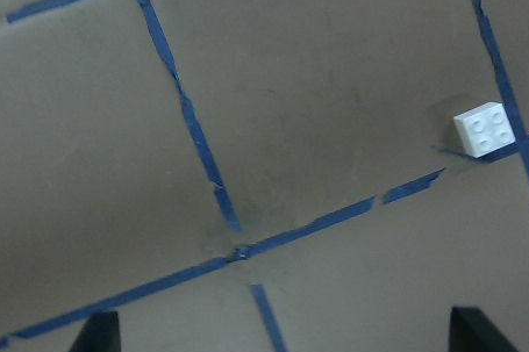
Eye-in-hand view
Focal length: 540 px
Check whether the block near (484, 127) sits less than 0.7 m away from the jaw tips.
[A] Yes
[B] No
A
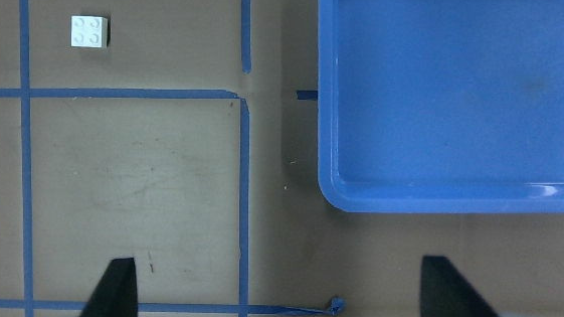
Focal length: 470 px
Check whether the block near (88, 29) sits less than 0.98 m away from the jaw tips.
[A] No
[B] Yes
B
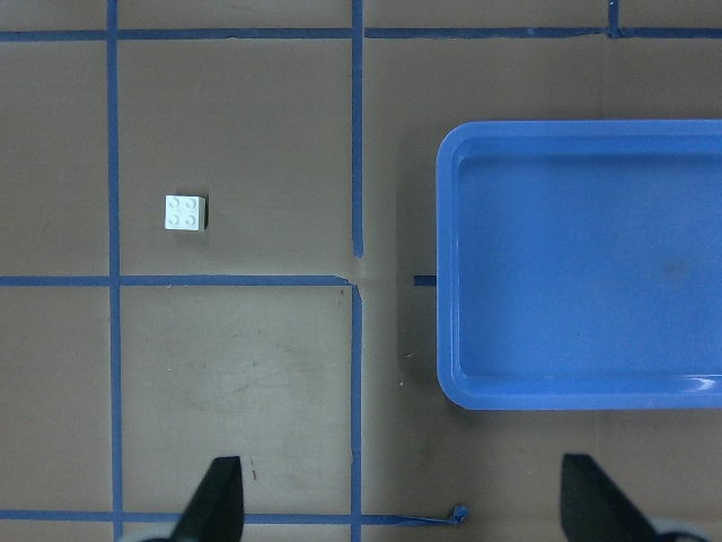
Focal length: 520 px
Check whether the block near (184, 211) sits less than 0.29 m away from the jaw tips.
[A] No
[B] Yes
A
